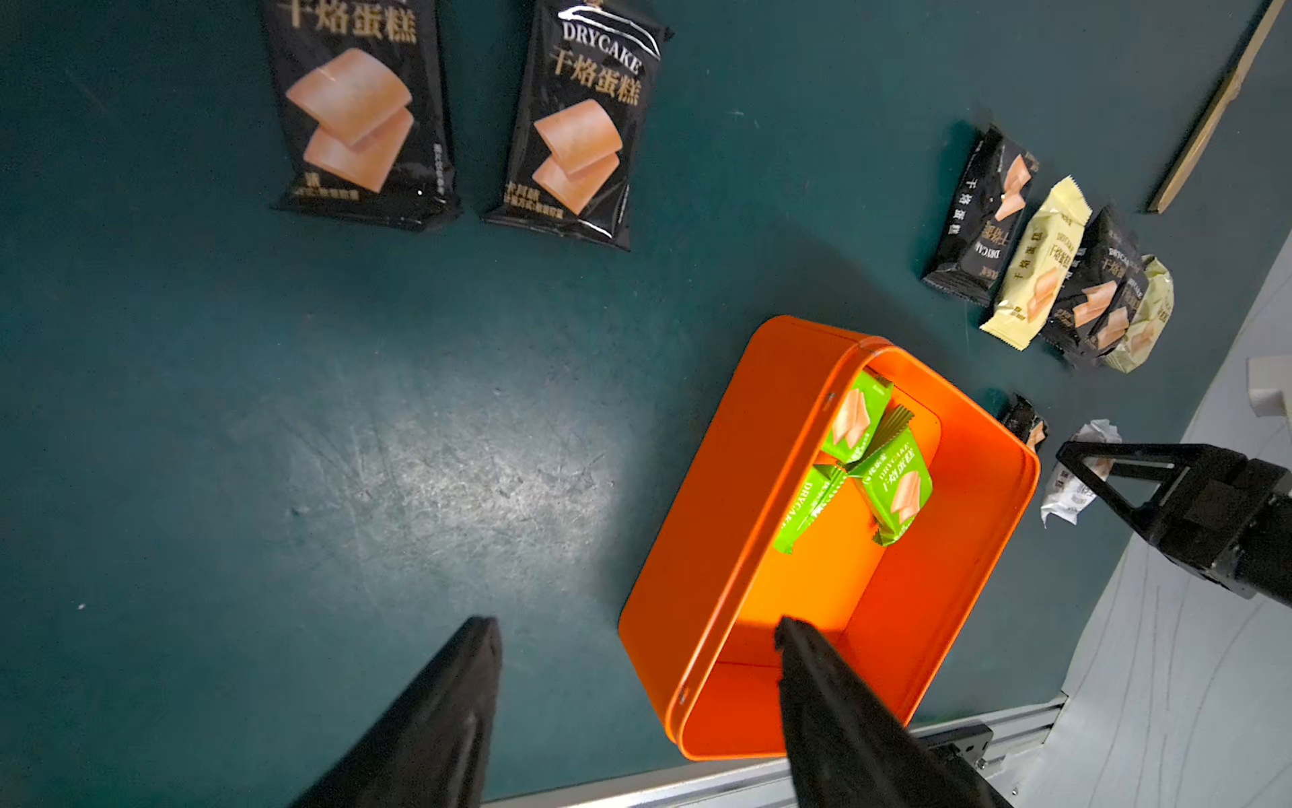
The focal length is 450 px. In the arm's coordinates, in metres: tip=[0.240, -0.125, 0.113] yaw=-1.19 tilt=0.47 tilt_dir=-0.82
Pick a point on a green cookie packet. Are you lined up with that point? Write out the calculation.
Green cookie packet: at (890, 475)
Going straight down, the gripper lands at: (532, 453)
Offset right in the picture ~ 0.197 m
Offset up in the picture ~ -0.043 m
Picture right, in the arm's axes = (cos(yaw), sin(yaw)) = (cos(-1.19), sin(-1.19)) = (0.372, -0.928)
Picture up, in the arm's axes = (-sin(yaw), cos(yaw)) = (0.928, 0.372)
Move = offset right * picture right + offset up * picture up = 0.197 * (0.372, -0.928) + (-0.043) * (0.928, 0.372) = (0.033, -0.199) m
Goal = tip + move = (0.240, -0.125) + (0.033, -0.199) = (0.273, -0.324) m
Length of the move = sqrt(0.033**2 + (-0.199)**2) = 0.202 m
Lined up (within 0.02 m)? 0.202 >= 0.02, so no
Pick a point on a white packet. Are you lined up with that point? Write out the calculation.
White packet: at (1070, 495)
Going straight down, the gripper lands at: (532, 453)
Offset right in the picture ~ 0.389 m
Offset up in the picture ~ -0.094 m
Picture right, in the arm's axes = (cos(yaw), sin(yaw)) = (cos(-1.19), sin(-1.19)) = (0.372, -0.928)
Picture up, in the arm's axes = (-sin(yaw), cos(yaw)) = (0.928, 0.372)
Move = offset right * picture right + offset up * picture up = 0.389 * (0.372, -0.928) + (-0.094) * (0.928, 0.372) = (0.057, -0.396) m
Goal = tip + move = (0.240, -0.125) + (0.057, -0.396) = (0.297, -0.521) m
Length of the move = sqrt(0.057**2 + (-0.396)**2) = 0.400 m
Lined up (within 0.02 m)? 0.400 >= 0.02, so no
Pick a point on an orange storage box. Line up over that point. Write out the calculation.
Orange storage box: at (890, 601)
Going straight down, the gripper lands at: (532, 453)
Offset right in the picture ~ 0.215 m
Offset up in the picture ~ -0.130 m
Picture right, in the arm's axes = (cos(yaw), sin(yaw)) = (cos(-1.19), sin(-1.19)) = (0.372, -0.928)
Picture up, in the arm's axes = (-sin(yaw), cos(yaw)) = (0.928, 0.372)
Move = offset right * picture right + offset up * picture up = 0.215 * (0.372, -0.928) + (-0.130) * (0.928, 0.372) = (-0.041, -0.248) m
Goal = tip + move = (0.240, -0.125) + (-0.041, -0.248) = (0.199, -0.373) m
Length of the move = sqrt((-0.041)**2 + (-0.248)**2) = 0.251 m
Lined up to begin with (within 0.02 m)? 0.251 >= 0.02, so no
